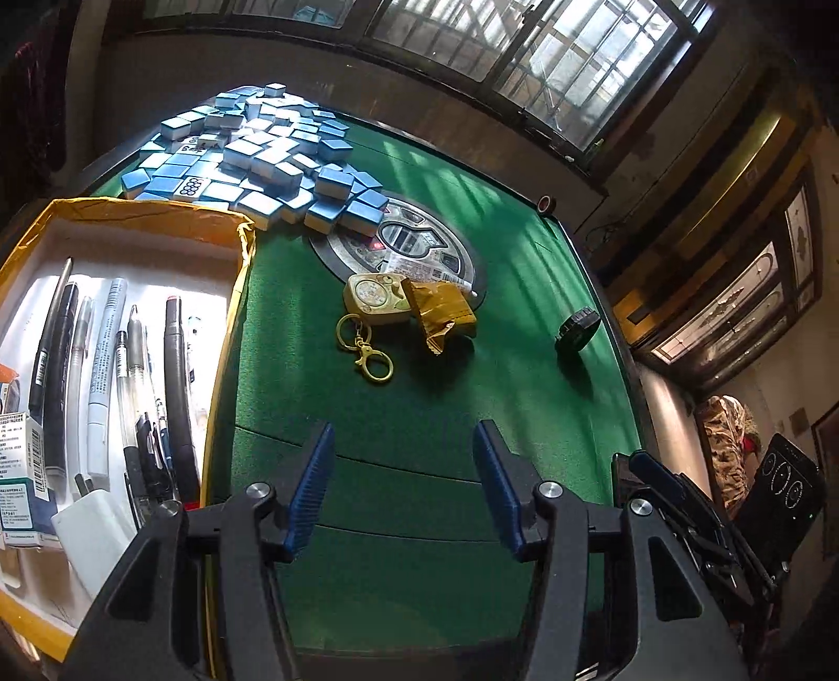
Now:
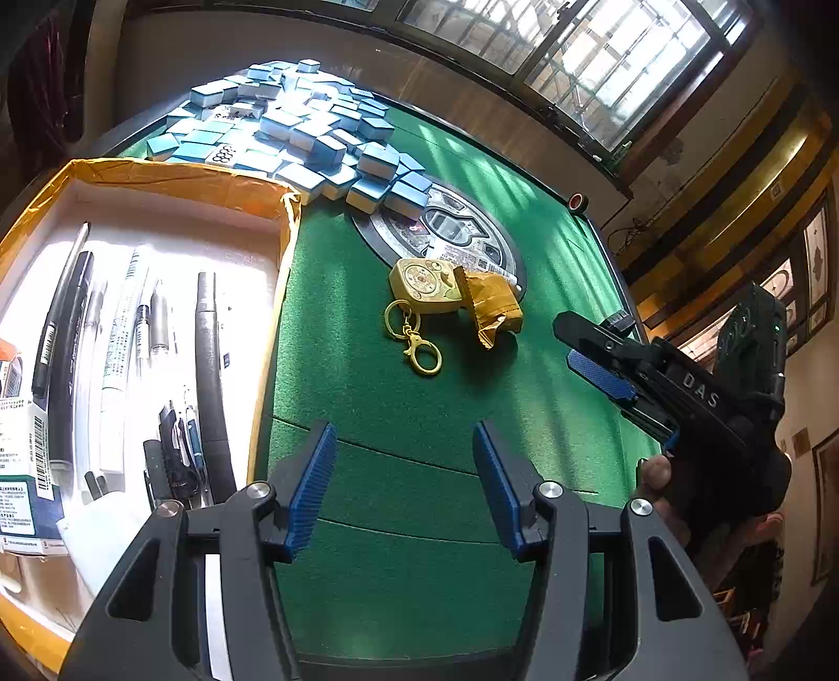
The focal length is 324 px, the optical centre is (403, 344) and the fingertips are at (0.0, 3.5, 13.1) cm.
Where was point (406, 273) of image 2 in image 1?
[357, 288]
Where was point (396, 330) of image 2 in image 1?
[348, 342]
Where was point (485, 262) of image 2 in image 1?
[439, 271]
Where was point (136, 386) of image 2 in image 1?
[116, 401]
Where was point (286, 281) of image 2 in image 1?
[241, 304]
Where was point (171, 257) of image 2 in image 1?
[144, 286]
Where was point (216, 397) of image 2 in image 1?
[182, 409]
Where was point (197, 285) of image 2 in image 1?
[166, 311]
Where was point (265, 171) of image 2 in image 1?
[227, 200]
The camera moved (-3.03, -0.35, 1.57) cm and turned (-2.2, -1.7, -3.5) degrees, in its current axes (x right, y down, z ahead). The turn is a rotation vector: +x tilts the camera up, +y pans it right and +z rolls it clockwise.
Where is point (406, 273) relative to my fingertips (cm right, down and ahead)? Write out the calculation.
In image 1: (357, 288)
Lens distortion: small
With the camera's turn undone = (357, 288) rotated by (2.2, 1.7, 3.5) degrees = (370, 273)
Parallax in x = 370 - 406 = -36 px
Pixels from centre = 370 - 403 = -33 px
Depth = (focal length × move right - pixels from centre × move ahead) / parallax = (324 × (-3.03) - (-33) × 1.57) / (-36) = (-981.72 - (-51.81)) / (-36) = -929.91 / (-36) = 25.8 cm
Right of the camera ≈ 0.3 cm
Down from the camera ≈ -5.8 cm
Offset = (right, down, depth) - fingertips = (0.3, -5.8, 25.8) - (0.0, 3.5, 13.1) = (0.3, -9.3, 12.7) cm
Between the fingers? no
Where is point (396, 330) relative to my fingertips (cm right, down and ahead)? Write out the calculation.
In image 1: (348, 342)
Lens distortion: small
With the camera's turn undone = (348, 342) rotated by (2.2, 1.7, 3.5) degrees = (358, 327)
Parallax in x = 358 - 396 = -38 px
Pixels from centre = 358 - 403 = -45 px
Depth = (focal length × move right - pixels from centre × move ahead) / parallax = (324 × (-3.03) - (-45) × 1.57) / (-38) = (-981.72 - (-70.65)) / (-38) = -911.07 / (-38) = 24.0 cm
Right of the camera = (x - centre x) × depth / focal length = (396 - 403) × 24.0 / 324 = -0.5 cm
Down from the camera = (y - centre y) × depth / focal length = (330 - 344) × 24.0 / 324 = -1.0 cm
Offset = (right, down, depth) - fingertips = (-0.5, -1.0, 24.0) - (0.0, 3.5, 13.1) = (-0.5, -4.5, 10.9) cm
Between the fingers? no
